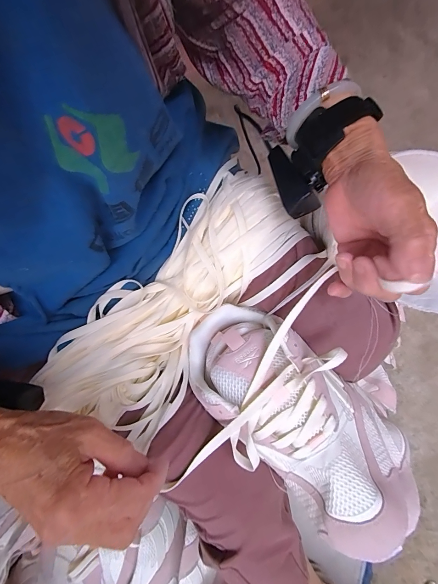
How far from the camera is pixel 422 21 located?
3.186ft

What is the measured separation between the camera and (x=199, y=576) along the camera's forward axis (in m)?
0.415

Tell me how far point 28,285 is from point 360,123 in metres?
0.295

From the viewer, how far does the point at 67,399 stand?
0.951 feet

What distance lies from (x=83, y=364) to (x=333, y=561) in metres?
0.622

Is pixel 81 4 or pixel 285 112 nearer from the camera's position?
pixel 81 4

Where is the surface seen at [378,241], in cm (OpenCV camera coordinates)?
(12.7, -4.0, 24.7)

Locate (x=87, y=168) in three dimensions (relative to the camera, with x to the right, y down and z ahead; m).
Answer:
(-0.095, -0.089, 0.225)

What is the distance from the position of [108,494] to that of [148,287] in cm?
18.5

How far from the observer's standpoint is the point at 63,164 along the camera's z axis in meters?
0.220

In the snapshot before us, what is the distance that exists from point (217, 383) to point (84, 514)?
138 millimetres

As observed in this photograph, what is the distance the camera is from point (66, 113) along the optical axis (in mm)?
185

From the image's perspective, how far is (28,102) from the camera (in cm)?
17.5

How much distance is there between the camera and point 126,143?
0.213 metres

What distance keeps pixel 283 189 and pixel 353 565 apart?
68.2 centimetres

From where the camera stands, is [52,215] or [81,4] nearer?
[81,4]

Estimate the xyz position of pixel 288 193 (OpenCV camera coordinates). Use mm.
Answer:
(67, -95, 298)

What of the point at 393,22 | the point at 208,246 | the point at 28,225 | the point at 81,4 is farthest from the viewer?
the point at 393,22

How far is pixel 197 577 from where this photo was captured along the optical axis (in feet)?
1.359

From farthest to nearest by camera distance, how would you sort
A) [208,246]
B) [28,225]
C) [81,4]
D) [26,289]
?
[208,246] → [26,289] → [28,225] → [81,4]

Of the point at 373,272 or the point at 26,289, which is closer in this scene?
the point at 373,272

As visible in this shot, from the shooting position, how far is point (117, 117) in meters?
0.197

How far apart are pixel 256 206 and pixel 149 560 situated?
495 mm
